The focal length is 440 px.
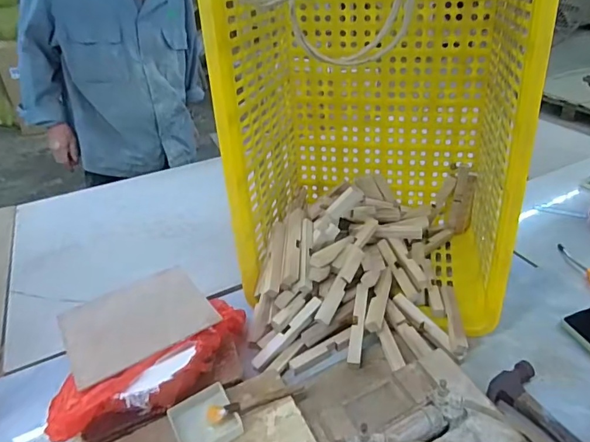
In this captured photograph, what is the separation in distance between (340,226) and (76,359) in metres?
0.464

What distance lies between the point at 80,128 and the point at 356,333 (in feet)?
3.447

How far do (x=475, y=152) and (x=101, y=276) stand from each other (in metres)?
0.769

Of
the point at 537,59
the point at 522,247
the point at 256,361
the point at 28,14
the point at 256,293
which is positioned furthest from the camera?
the point at 28,14

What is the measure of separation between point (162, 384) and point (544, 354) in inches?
21.24

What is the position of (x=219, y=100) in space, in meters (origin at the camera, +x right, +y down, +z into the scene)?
(-0.100, -0.164, 0.603)

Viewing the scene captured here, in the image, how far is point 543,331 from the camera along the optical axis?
0.671m

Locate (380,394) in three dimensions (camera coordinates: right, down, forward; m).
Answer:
(0.117, 0.233, 0.600)

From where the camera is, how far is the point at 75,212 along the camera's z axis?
1.155 meters

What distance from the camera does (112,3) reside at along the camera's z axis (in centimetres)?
120.5

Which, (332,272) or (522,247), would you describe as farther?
(522,247)

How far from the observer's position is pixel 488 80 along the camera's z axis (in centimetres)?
74.7

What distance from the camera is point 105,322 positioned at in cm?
66.1

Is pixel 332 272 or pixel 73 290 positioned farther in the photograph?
pixel 73 290

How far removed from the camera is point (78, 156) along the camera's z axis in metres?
1.347

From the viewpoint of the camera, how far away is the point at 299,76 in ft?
2.790

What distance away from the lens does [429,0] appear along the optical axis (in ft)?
2.358

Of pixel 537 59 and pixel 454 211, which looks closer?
pixel 537 59

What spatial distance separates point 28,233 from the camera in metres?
1.083

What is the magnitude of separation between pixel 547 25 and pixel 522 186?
195 mm

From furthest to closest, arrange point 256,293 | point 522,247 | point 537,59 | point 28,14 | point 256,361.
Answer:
point 28,14, point 522,247, point 256,293, point 256,361, point 537,59

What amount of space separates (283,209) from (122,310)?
34.0 centimetres

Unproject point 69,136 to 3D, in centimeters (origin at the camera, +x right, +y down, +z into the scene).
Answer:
(-63.4, -24.5, 131.8)
